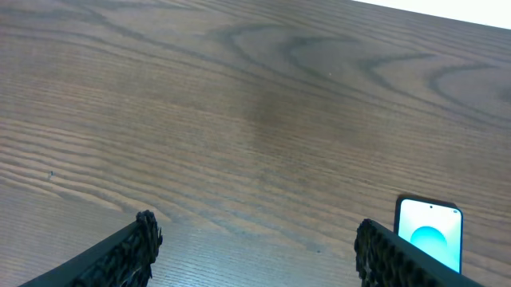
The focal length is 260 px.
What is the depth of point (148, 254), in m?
0.10
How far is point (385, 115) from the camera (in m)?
0.34
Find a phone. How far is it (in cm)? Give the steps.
Position in the image: (428, 220)
Endpoints: (394, 230), (462, 237)
Apparent span = sqrt((462 - 394)**2 + (237 - 230)**2) = 68 px
Real span ~ 7.7 cm
Depth = focal length * real span / apparent span = 260 * 7.7 / 68 = 29.4 cm
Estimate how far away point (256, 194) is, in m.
0.31
